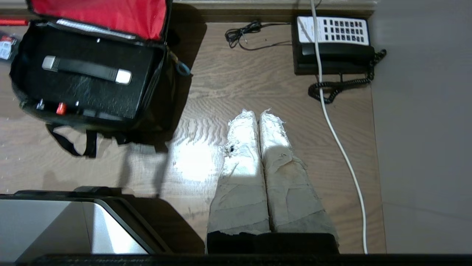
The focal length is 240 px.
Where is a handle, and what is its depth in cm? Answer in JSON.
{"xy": [54, 64], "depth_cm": 51.8}
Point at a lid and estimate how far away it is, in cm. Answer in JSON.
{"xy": [135, 17], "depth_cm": 52.5}
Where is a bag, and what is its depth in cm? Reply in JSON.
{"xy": [92, 73], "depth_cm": 51.2}
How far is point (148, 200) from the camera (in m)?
0.63
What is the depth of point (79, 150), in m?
0.65
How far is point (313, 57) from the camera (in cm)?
62.2
